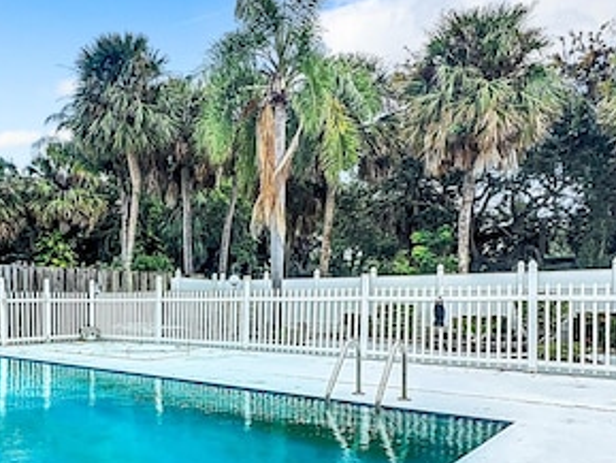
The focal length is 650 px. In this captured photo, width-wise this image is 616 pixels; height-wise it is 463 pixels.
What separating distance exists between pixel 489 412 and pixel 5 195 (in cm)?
1683

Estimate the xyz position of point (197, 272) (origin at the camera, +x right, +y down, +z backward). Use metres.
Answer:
(-4.25, 1.55, -24.45)

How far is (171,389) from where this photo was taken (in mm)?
8554

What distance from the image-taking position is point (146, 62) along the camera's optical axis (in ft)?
59.7

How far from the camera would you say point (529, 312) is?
996 centimetres

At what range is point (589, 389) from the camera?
27.6 ft

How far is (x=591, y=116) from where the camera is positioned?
22.1 m

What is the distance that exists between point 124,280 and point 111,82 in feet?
18.9

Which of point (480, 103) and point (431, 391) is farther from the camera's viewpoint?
point (480, 103)

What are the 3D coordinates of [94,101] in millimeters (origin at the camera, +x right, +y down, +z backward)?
(-5966, -3612, -17949)

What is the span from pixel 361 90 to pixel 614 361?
741 centimetres

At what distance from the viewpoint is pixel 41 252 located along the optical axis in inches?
754

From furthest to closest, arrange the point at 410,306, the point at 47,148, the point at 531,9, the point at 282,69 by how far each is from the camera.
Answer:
the point at 47,148, the point at 531,9, the point at 282,69, the point at 410,306

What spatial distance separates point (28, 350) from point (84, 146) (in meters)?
7.11

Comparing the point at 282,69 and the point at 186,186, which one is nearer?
the point at 282,69

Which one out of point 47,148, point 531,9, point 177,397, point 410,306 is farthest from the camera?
point 47,148

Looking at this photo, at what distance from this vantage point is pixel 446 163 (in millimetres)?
17884

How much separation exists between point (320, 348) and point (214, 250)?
46.1 ft

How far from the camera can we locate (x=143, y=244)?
2257cm

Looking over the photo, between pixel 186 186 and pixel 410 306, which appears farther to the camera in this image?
pixel 186 186

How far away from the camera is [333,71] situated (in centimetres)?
1429

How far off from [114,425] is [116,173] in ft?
45.7

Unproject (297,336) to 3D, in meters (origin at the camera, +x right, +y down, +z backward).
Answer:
(-0.23, 2.01, -12.47)
